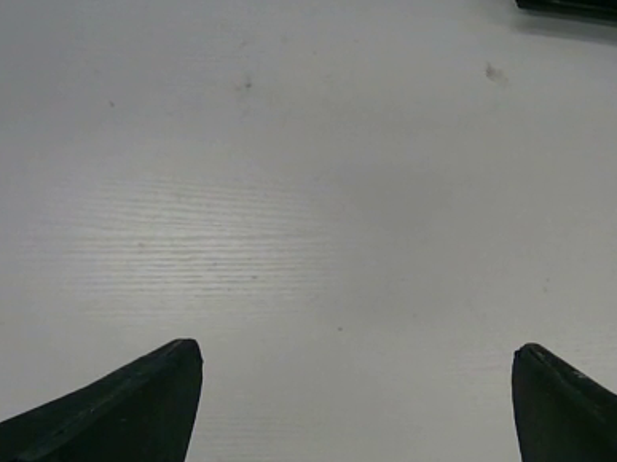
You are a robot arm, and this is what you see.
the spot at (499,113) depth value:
48.1 cm
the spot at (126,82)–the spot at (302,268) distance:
18.1 cm
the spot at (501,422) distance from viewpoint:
40.4 cm
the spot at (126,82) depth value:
46.2 cm
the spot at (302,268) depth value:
42.8 cm
